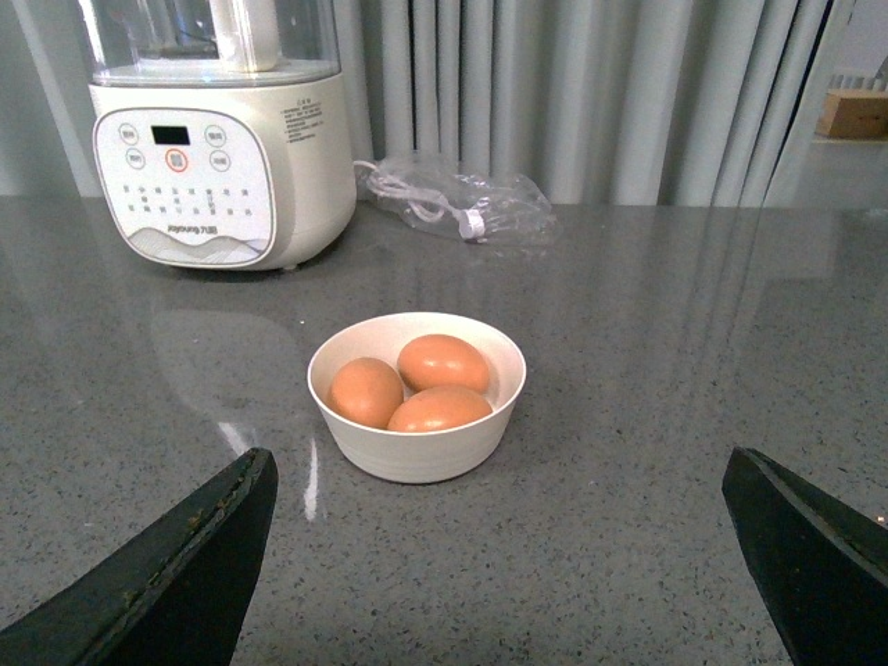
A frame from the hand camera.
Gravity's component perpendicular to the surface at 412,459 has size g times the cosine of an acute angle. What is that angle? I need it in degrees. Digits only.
74

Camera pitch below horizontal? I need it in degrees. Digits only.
29

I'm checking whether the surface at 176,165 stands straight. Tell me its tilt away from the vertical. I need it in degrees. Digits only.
0

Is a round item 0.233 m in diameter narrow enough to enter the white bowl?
No

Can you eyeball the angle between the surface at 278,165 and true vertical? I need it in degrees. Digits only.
1

